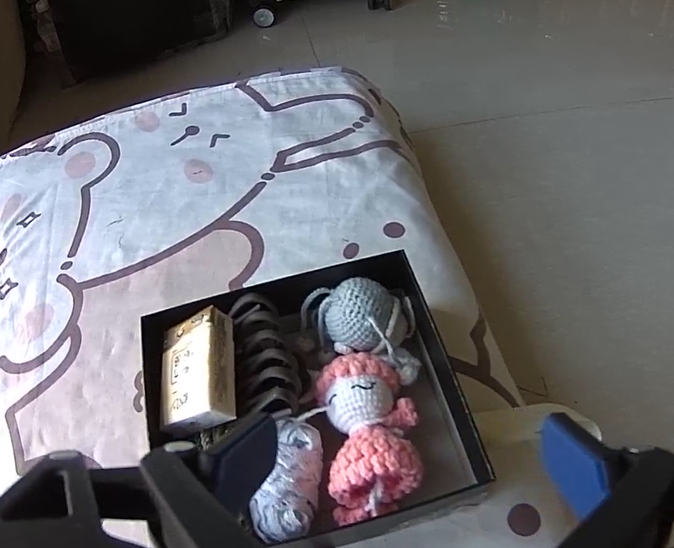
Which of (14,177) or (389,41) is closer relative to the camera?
(14,177)

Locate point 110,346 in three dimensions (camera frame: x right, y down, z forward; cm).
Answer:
(-20.2, 6.2, 43.8)

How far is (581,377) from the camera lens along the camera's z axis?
55.3 cm

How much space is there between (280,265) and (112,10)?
867 mm

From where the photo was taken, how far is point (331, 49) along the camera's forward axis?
1040mm

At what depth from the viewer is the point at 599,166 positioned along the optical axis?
29.78 inches

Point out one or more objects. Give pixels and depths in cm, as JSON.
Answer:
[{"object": "bear-print cloth", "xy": [118, 224], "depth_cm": 53.0}, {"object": "tan packet", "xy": [198, 372], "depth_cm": 32.9}, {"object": "grey-blue crochet toy", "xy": [361, 313], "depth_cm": 35.6}, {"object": "black open box", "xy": [454, 388], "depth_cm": 32.1}, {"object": "pink crochet doll", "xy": [372, 431], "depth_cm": 32.5}]

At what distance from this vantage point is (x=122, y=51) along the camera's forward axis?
1.042 meters

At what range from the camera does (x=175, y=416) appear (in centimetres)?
32.4

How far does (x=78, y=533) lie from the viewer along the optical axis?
0.198 ft

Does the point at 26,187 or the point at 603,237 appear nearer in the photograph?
the point at 26,187

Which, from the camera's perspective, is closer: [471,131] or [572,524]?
[572,524]

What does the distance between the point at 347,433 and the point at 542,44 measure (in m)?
0.982

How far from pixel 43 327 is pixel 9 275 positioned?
10.5 centimetres

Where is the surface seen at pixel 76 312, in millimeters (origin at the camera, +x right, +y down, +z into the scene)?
(-252, 34, 466)

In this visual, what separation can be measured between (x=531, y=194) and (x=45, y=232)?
64.9cm

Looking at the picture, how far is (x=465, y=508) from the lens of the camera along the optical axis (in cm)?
33.0

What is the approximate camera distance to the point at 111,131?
0.632 m
